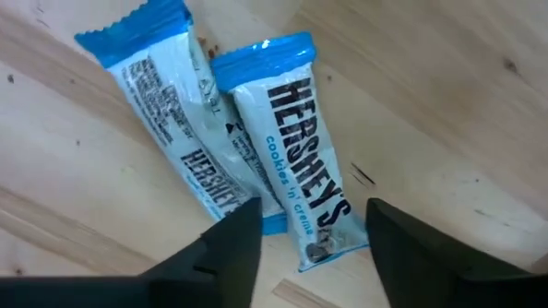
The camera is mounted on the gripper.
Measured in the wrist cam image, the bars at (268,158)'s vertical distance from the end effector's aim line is 2.4 centimeters up.
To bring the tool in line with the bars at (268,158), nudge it left.
